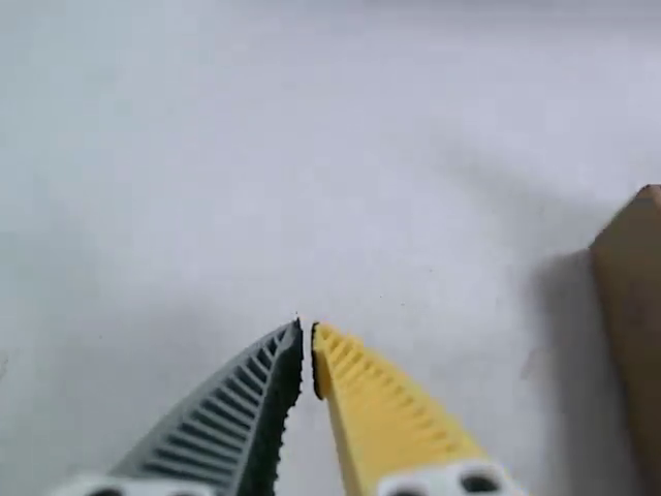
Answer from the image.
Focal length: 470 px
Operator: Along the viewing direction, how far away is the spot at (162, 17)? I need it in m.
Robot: 0.312 meters
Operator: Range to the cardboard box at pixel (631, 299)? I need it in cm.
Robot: 18.4 centimeters
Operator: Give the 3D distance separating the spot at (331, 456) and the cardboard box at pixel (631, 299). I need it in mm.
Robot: 133 millimeters
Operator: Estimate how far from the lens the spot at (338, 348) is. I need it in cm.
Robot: 12.0 centimeters
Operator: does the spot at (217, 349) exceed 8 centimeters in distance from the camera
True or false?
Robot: true
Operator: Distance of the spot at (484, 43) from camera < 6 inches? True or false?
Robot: false
